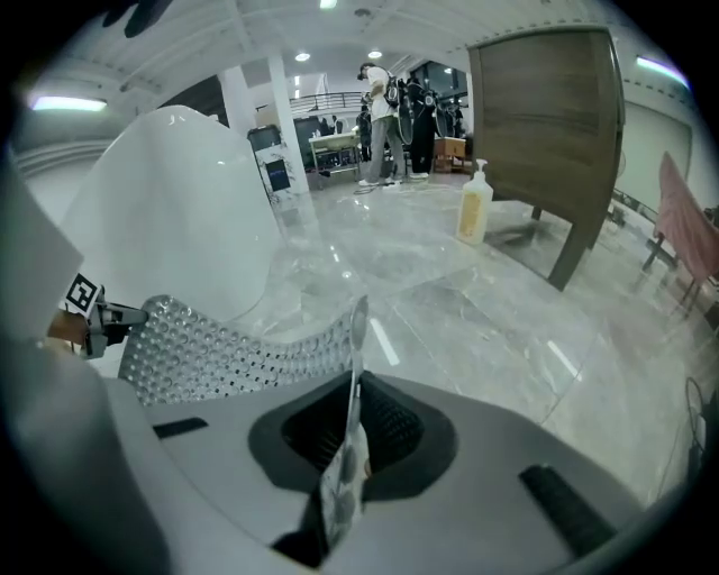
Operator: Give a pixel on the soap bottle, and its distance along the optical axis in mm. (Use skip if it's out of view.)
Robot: (476, 202), 482 millimeters
